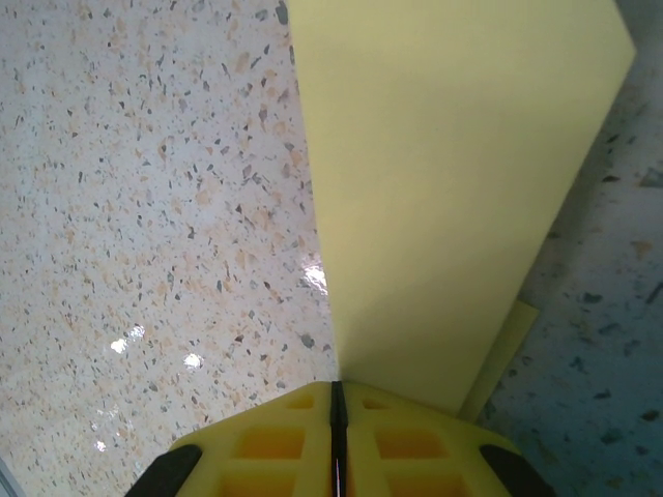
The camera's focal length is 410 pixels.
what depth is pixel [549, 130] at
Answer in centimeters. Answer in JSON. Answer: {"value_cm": 6}
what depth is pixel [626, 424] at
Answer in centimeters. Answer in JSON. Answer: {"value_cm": 7}
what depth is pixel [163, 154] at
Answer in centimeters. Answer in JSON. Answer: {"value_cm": 12}
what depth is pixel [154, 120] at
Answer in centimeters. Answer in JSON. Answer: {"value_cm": 12}
